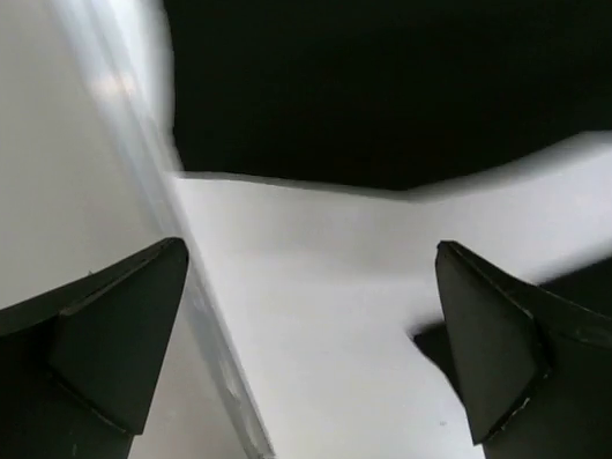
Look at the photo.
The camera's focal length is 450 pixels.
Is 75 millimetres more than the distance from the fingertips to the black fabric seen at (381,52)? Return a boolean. False
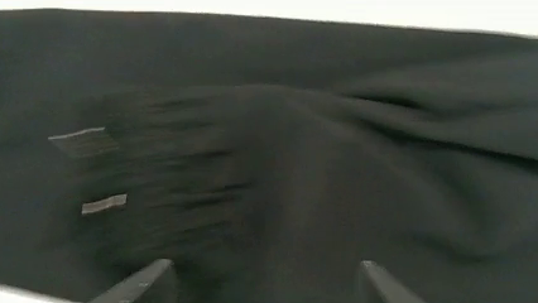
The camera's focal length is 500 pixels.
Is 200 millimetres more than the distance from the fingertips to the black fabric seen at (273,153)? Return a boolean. True
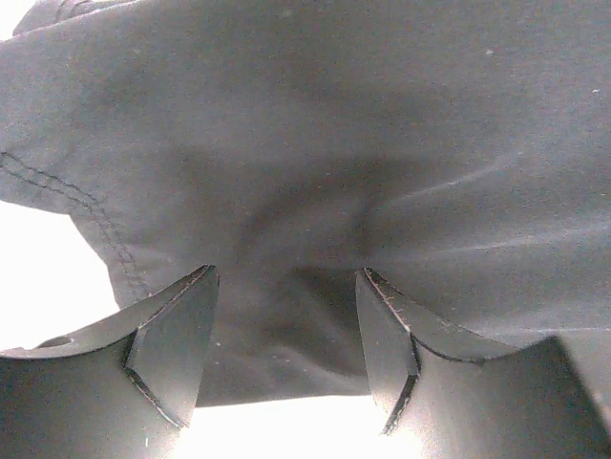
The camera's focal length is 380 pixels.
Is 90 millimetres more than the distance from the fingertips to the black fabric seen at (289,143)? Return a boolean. True
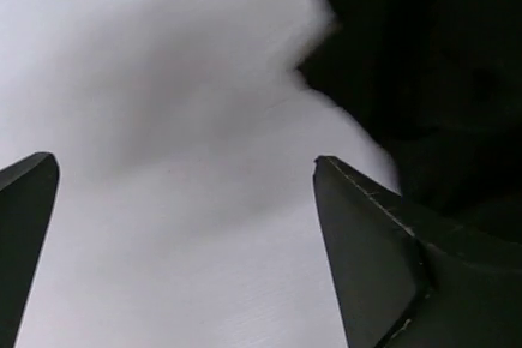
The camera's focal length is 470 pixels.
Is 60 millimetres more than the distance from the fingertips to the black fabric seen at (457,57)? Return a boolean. False
